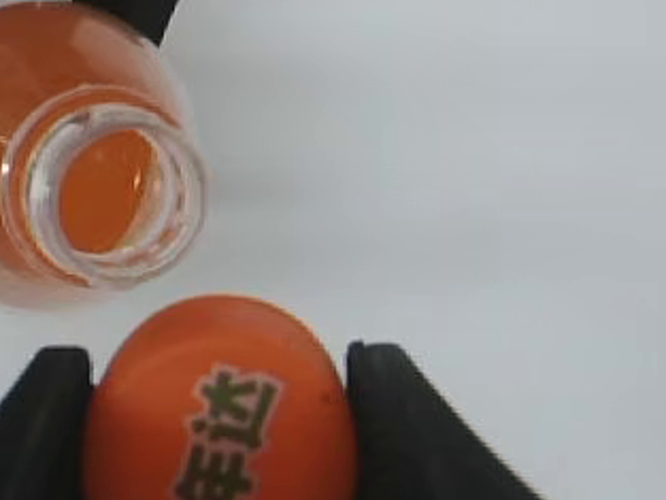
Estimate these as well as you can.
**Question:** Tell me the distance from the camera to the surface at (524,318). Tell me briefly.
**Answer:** Estimated at 471 mm.

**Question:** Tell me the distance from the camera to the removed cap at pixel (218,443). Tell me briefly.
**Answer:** Estimated at 103 mm.

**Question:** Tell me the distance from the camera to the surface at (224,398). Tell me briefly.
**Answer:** Estimated at 102 mm.

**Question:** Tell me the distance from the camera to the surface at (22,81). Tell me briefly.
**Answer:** Estimated at 176 mm.

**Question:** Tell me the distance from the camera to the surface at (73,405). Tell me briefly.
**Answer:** Estimated at 103 mm.

